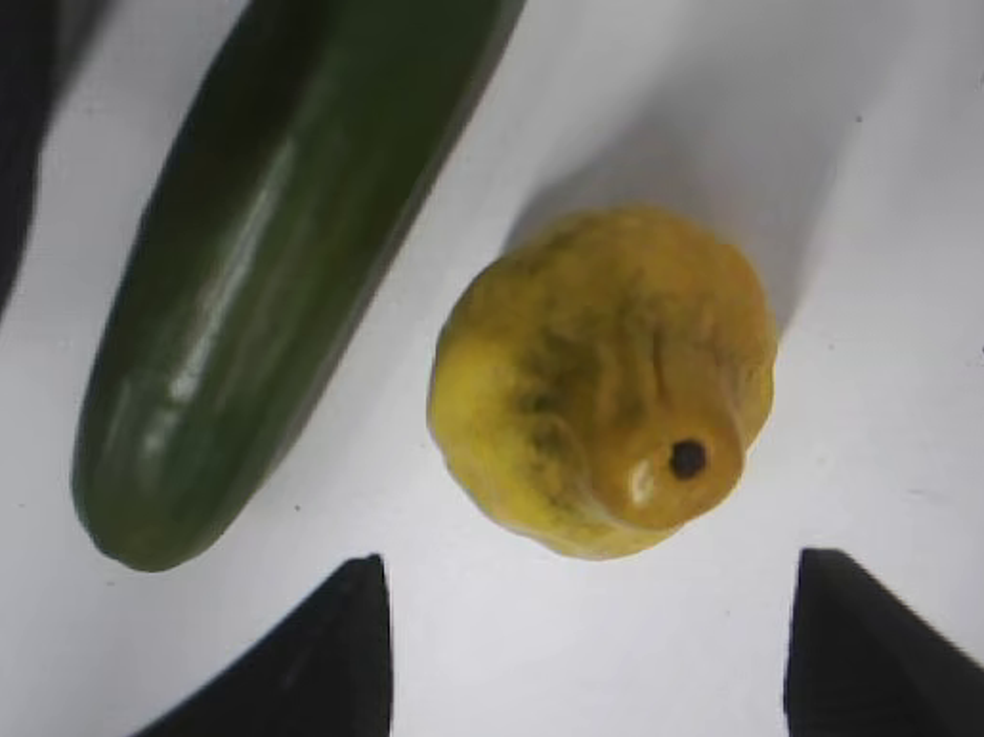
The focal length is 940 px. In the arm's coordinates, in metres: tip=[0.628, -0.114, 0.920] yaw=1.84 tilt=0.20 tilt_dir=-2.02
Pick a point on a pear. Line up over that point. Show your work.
Pear: pixel (602, 382)
Where the gripper would land: (615, 519)
Error right in the image ~ -0.004 m
Error up in the image ~ 0.021 m
Image right, in the arm's axes = (cos(yaw), sin(yaw)) = (cos(1.84), sin(1.84)) = (-0.266, 0.964)
Image up, in the arm's axes = (-sin(yaw), cos(yaw)) = (-0.964, -0.266)
Move = error right * image right + error up * image up = -0.004 * (-0.266, 0.964) + 0.021 * (-0.964, -0.266) = (-0.019, -0.009) m
New position = tip + move = (0.628, -0.114) + (-0.019, -0.009) = (0.609, -0.123) m
Distance to move = sqrt((-0.019)**2 + (-0.009)**2) = 0.021 m
Lined up before moving (within 0.02 m)? 0.021 >= 0.02, so no
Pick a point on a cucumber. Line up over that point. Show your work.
Cucumber: pixel (268, 268)
Where the gripper would land: (615, 519)
Error right in the image ~ -0.079 m
Error up in the image ~ 0.033 m
Image right, in the arm's axes = (cos(yaw), sin(yaw)) = (cos(1.84), sin(1.84)) = (-0.266, 0.964)
Image up, in the arm's axes = (-sin(yaw), cos(yaw)) = (-0.964, -0.266)
Move = error right * image right + error up * image up = -0.079 * (-0.266, 0.964) + 0.033 * (-0.964, -0.266) = (-0.011, -0.085) m
New position = tip + move = (0.628, -0.114) + (-0.011, -0.085) = (0.617, -0.199) m
Distance to move = sqrt((-0.011)**2 + (-0.085)**2) = 0.086 m
Lined up before moving (within 0.02 m)? 0.086 >= 0.02, so no
